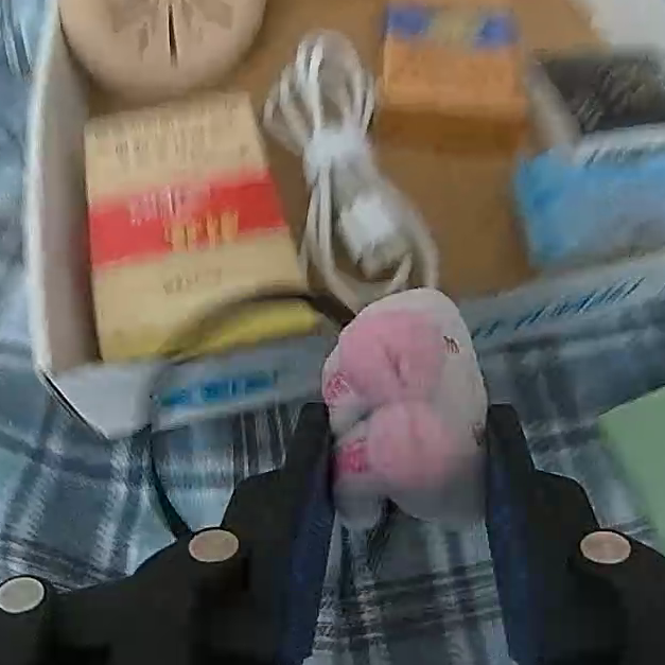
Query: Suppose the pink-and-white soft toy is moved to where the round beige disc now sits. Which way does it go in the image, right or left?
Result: left
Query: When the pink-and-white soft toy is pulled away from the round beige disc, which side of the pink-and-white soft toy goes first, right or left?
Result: right
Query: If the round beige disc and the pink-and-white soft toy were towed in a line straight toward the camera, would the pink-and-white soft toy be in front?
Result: yes
